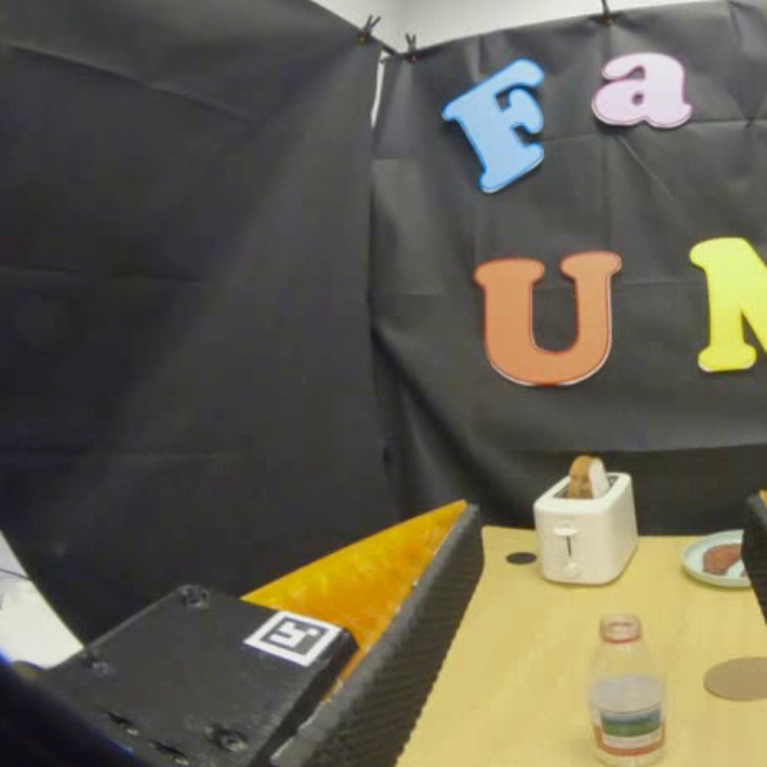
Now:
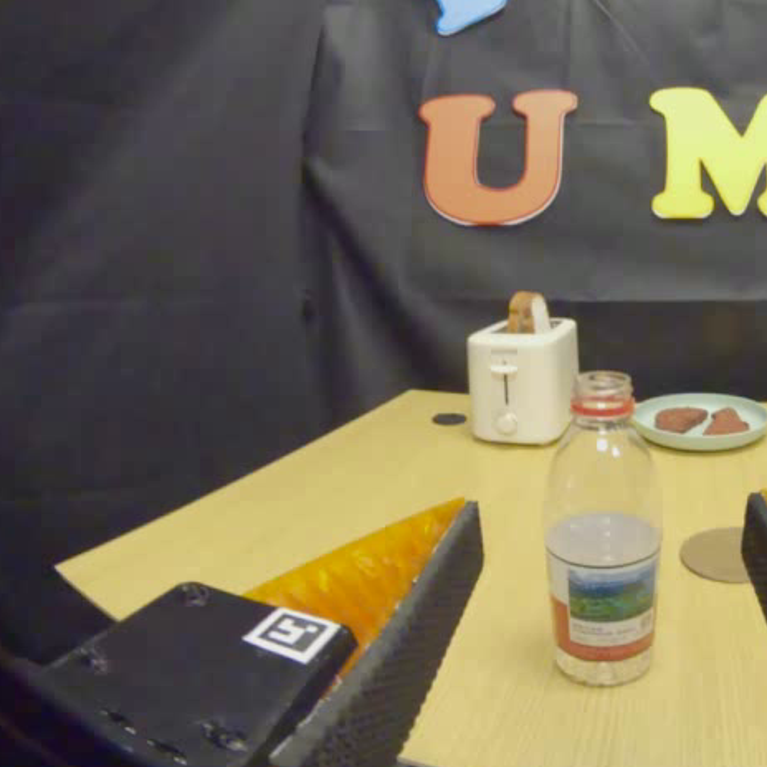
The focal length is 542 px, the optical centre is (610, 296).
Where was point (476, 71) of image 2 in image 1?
[523, 232]
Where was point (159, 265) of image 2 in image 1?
[245, 425]
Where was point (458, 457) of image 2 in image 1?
[529, 594]
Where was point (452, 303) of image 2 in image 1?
[518, 454]
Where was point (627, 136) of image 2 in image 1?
[671, 293]
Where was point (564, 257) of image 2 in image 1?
[619, 410]
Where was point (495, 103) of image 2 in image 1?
[544, 266]
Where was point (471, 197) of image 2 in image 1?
[530, 359]
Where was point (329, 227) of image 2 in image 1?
[401, 381]
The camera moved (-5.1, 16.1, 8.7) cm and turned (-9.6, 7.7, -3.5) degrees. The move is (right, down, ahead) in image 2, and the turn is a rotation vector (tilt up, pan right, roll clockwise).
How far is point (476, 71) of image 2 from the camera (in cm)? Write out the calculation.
Same point in image 1: (523, 232)
Lens distortion: too large to triangulate
Depth by eye ≈ 102.7 cm
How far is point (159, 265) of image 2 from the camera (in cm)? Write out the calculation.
Same point in image 1: (245, 425)
Lens distortion: too large to triangulate
Depth by eye ≈ 68.5 cm
